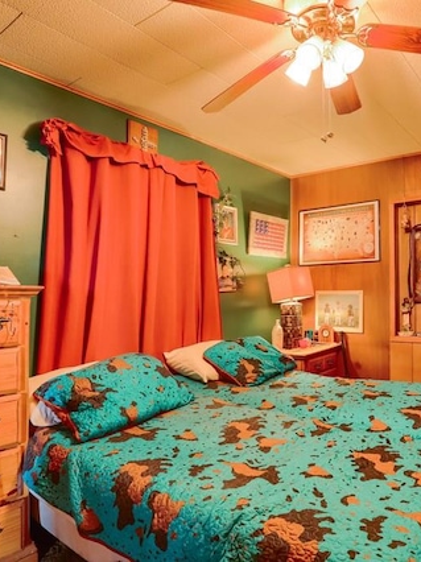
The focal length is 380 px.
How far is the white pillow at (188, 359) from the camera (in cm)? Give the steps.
Opposite edges: (163, 354), (219, 378)
True size ≈ 40.1 cm
Apparent size = √((219 − 163)² + (378 − 354)²) = 61 px
Depth = focal length × true size ÷ apparent size = 380 × 40.1 ÷ 61 = 249.8 cm
